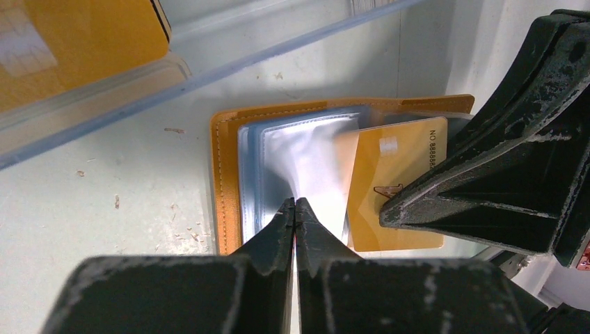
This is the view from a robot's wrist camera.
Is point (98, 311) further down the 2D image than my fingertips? Yes.
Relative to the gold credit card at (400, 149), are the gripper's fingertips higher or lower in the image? In the image, the gripper's fingertips appear lower than the gold credit card at (400, 149).
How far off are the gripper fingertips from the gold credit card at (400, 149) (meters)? The gap from the gripper tips to the gold credit card at (400, 149) is around 0.062 meters.
